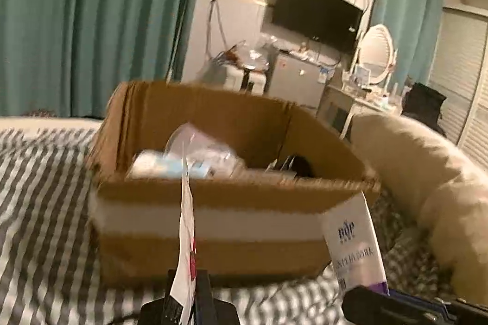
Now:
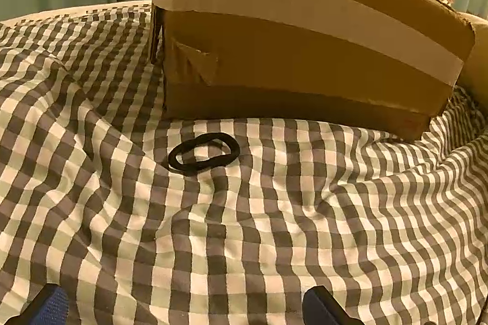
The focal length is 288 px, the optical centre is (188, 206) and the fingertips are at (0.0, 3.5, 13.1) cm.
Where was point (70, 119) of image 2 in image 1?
[32, 297]
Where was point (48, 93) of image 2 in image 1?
[14, 272]
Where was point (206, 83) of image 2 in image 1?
[129, 275]
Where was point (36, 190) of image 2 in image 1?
out of view
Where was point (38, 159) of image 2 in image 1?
out of view
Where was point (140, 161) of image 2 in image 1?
out of view
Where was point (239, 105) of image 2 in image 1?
[158, 280]
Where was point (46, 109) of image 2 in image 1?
[16, 294]
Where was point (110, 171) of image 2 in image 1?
out of view
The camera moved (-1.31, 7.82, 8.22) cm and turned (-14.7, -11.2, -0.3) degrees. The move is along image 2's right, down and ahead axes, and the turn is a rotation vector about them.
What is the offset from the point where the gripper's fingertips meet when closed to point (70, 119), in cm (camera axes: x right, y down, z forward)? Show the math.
Same point in image 1: (32, 297)
Lens distortion: too large to triangulate
Depth ≈ 18.4 cm
Right of the camera ≈ -8.3 cm
Down from the camera ≈ -6.1 cm
From the fingertips = (right, down, depth) − fingertips = (-8.3, -6.1, 18.4) − (0.0, 3.5, 13.1) = (-8.3, -9.6, 5.3) cm
If I closed now, would that point be between the fingertips? no
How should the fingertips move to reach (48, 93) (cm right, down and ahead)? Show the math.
Same point in image 1: (14, 272)
Lens distortion: too large to triangulate
Depth ≈ 18.3 cm
Right of the camera ≈ -10.3 cm
Down from the camera ≈ -8.4 cm
From the fingertips = (right, down, depth) − fingertips = (-10.3, -8.4, 18.3) − (0.0, 3.5, 13.1) = (-10.3, -11.9, 5.2) cm
If I closed now, would that point be between the fingertips? no
